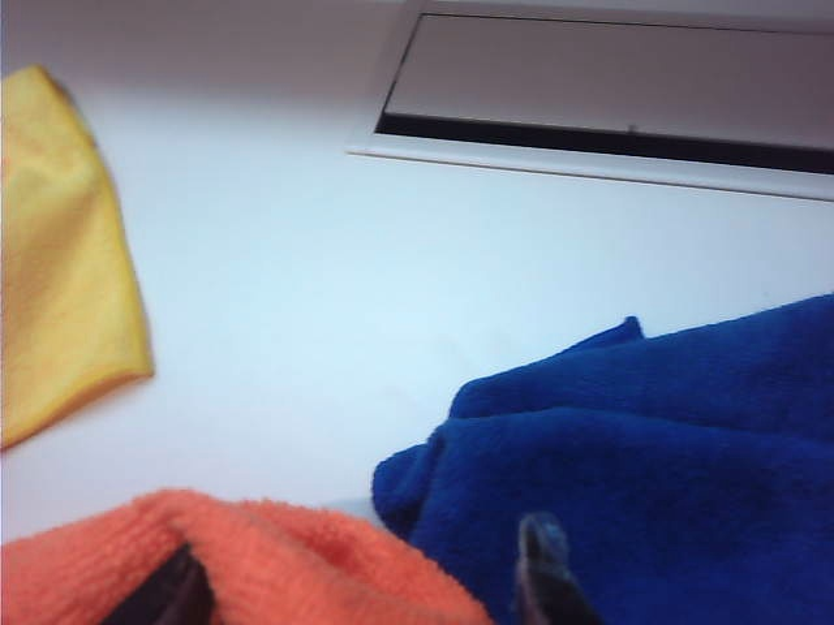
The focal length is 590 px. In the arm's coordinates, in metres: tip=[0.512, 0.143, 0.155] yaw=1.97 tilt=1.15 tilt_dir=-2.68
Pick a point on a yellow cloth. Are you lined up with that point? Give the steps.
Yellow cloth: pixel (73, 318)
Going straight down, the gripper lands at: (393, 570)
Offset right in the image ≈ -0.153 m
Offset up in the image ≈ 0.110 m
Image right, in the arm's axes = (cos(yaw), sin(yaw)) = (cos(1.97), sin(1.97)) = (-0.389, 0.921)
Image up, in the arm's axes = (-sin(yaw), cos(yaw)) = (-0.921, -0.389)
Move = offset right * image right + offset up * image up = -0.153 * (-0.389, 0.921) + 0.110 * (-0.921, -0.389) = (-0.042, -0.184) m
Goal = tip + move = (0.512, 0.143) + (-0.042, -0.184) = (0.470, -0.041) m
Length of the move = sqrt((-0.042)^2 + (-0.184)^2) = 0.189 m
Lined up (within 0.02 m)? 0.189 >= 0.02, so no
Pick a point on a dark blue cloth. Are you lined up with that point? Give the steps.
Dark blue cloth: pixel (675, 449)
Going straight down, the gripper lands at: (393, 570)
Offset right in the image ≈ 0.073 m
Offset up in the image ≈ 0.045 m
Image right, in the arm's axes = (cos(yaw), sin(yaw)) = (cos(1.97), sin(1.97)) = (-0.389, 0.921)
Image up, in the arm's axes = (-sin(yaw), cos(yaw)) = (-0.921, -0.389)
Move = offset right * image right + offset up * image up = 0.073 * (-0.389, 0.921) + 0.045 * (-0.921, -0.389) = (-0.070, 0.050) m
Goal = tip + move = (0.512, 0.143) + (-0.070, 0.050) = (0.442, 0.193) m
Length of the move = sqrt((-0.070)^2 + 0.050^2) = 0.086 m
Lined up (within 0.02 m)? 0.086 >= 0.02, so no
